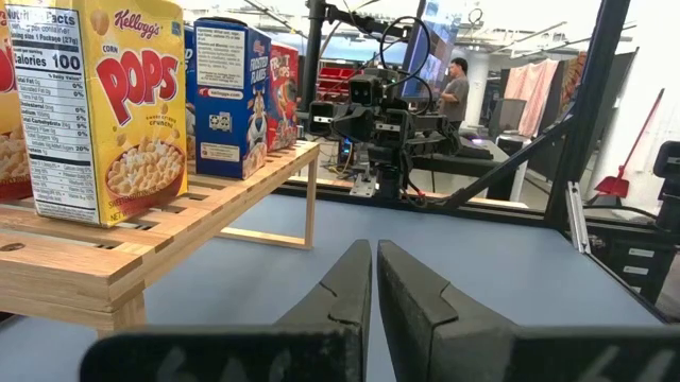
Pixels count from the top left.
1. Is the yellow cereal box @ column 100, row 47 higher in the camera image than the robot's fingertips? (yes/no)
Yes
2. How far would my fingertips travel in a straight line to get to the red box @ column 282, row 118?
About 306 millimetres
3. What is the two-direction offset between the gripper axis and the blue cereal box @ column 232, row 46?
93 millimetres left; 72 millimetres up
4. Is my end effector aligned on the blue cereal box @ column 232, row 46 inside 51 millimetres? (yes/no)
No
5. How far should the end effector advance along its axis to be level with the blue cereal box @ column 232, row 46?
About 179 millimetres
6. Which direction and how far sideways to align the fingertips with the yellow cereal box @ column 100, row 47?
121 millimetres left
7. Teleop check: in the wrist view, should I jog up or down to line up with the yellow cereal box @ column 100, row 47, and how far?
65 millimetres up
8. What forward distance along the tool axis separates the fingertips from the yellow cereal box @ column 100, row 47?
About 71 millimetres
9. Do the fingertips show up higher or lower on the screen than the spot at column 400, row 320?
Higher
